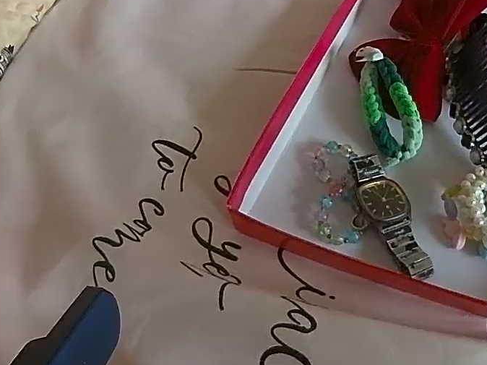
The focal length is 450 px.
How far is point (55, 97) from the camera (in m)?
0.34
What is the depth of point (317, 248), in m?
0.23
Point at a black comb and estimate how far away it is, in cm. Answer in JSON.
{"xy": [483, 108], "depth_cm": 27.5}
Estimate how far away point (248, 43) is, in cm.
35.4
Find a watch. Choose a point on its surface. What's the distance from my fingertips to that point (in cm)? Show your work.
Where the fingertips would meet: pixel (304, 283), depth ≈ 13.1 cm
Watch: pixel (378, 196), depth ≈ 25.4 cm
Forward = object depth - fingertip depth = 25.4 - 13.1 = 12.3 cm
Right of the fingertips ≈ 4.3 cm
Down from the fingertips ≈ -1.8 cm
Straight-line distance = √(forward² + right² + down²) = √(12.3² + 4.3² + (-1.8)²) = 13.2 cm
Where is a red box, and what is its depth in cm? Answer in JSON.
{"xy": [270, 206], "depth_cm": 26.7}
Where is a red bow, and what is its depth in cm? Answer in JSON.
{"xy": [431, 16], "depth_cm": 31.7}
